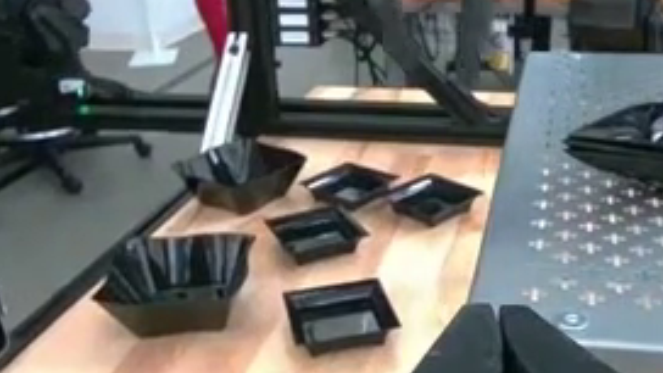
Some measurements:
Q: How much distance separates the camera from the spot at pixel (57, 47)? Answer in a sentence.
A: Along the camera's viewing axis, the spot at pixel (57, 47) is 89.4cm out.
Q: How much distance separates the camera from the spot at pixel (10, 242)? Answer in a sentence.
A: Along the camera's viewing axis, the spot at pixel (10, 242) is 244.3cm out.
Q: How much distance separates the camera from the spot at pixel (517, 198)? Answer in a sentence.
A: Along the camera's viewing axis, the spot at pixel (517, 198) is 27.3cm out.
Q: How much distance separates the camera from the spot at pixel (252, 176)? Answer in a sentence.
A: Along the camera's viewing axis, the spot at pixel (252, 176) is 67.8cm out.
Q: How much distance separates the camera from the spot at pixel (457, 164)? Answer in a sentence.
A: Along the camera's viewing axis, the spot at pixel (457, 164) is 72.2cm out.
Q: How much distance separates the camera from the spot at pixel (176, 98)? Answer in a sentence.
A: Along the camera's viewing axis, the spot at pixel (176, 98) is 86.5cm out.
